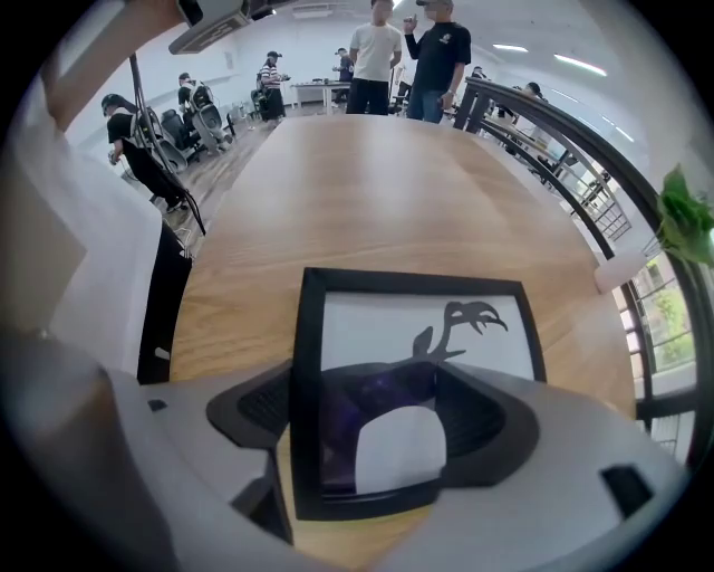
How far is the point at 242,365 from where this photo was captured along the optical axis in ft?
0.361

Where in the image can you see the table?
(358, 189)

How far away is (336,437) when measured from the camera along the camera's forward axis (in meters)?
0.081
